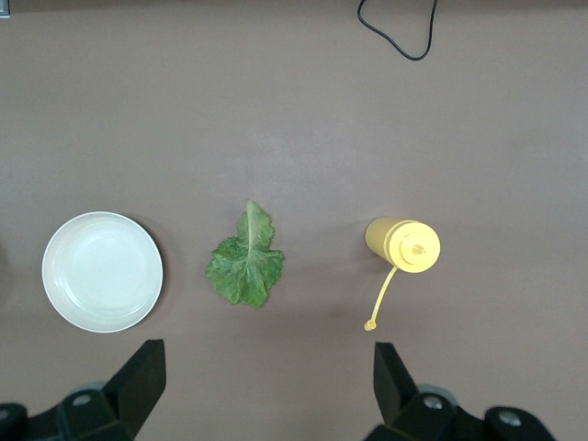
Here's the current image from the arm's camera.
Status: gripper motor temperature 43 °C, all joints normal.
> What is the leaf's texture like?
Crinkled, with pale veins
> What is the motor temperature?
43 °C
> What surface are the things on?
They are on a plain, smooth grey-beige surface.
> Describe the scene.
A white plate, a green leaf and a yellow squeeze bottle are laid out in a row, from left to right. Two black gripper parts reach in from the bottom, and a dark cable loops in at the top.
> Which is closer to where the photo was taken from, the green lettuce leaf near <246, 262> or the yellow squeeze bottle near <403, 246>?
yellow squeeze bottle
